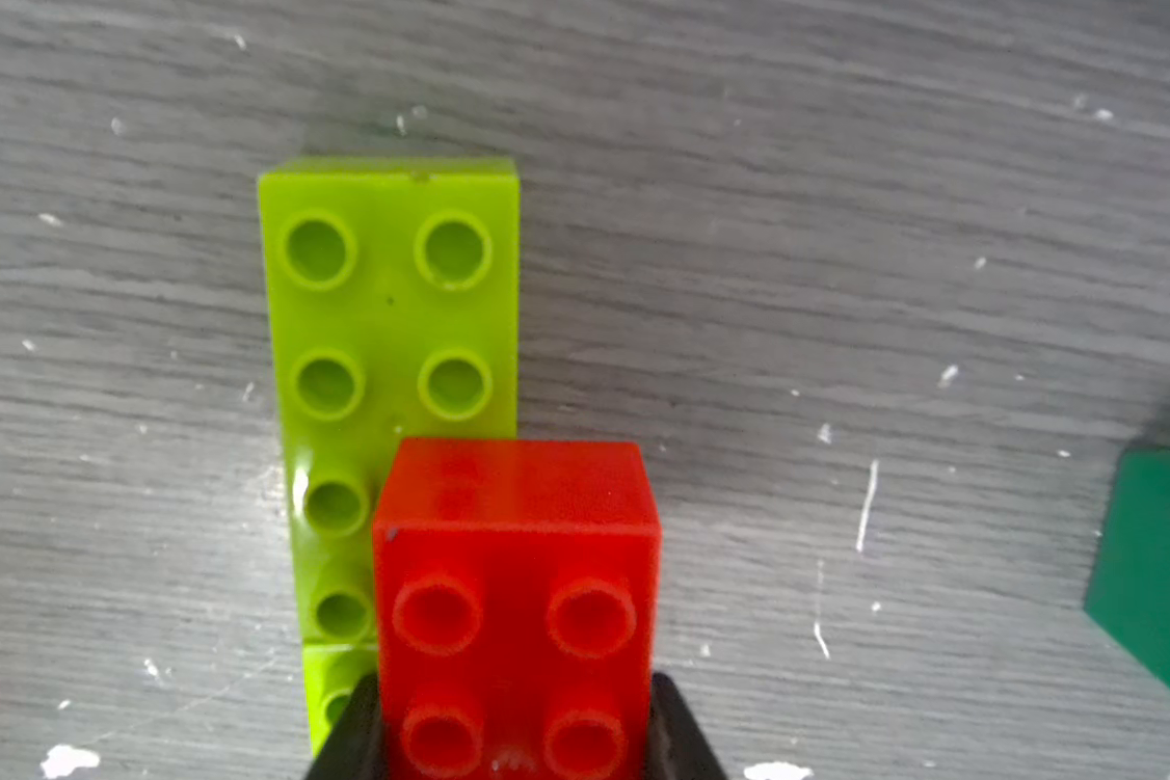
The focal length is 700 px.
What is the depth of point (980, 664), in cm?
13.0
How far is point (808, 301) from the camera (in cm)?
10.9
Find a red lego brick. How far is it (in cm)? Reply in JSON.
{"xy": [520, 530], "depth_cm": 7.6}
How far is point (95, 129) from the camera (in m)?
0.100
